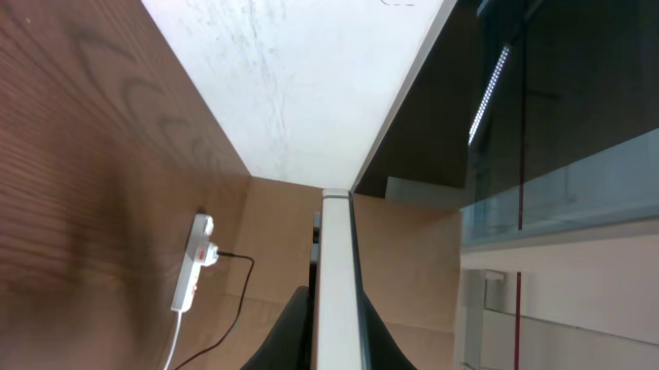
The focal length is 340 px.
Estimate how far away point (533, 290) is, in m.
2.765
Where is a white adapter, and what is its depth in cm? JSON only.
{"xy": [202, 252], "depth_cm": 69.2}
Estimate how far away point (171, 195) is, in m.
0.597
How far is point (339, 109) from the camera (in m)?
0.571
